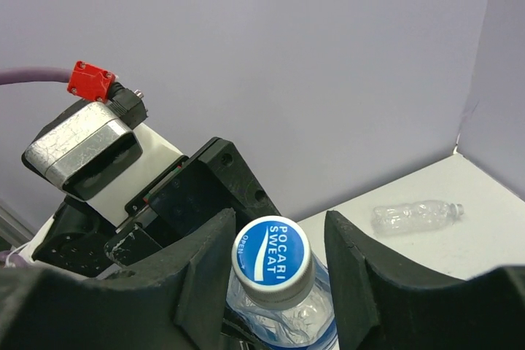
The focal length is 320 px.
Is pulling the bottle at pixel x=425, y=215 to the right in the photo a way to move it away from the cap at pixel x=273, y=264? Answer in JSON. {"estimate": "yes"}
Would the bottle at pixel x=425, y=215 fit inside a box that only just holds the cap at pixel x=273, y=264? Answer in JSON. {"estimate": "no"}
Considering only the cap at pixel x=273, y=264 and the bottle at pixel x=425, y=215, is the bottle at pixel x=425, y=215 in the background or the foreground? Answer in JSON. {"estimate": "the background"}
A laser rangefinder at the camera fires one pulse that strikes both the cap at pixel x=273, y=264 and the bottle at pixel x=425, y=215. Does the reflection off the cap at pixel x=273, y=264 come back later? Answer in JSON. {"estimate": "no"}
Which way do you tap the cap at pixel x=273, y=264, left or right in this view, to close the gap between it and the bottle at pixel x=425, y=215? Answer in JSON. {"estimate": "right"}
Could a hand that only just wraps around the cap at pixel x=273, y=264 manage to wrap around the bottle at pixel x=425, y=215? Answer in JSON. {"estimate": "no"}
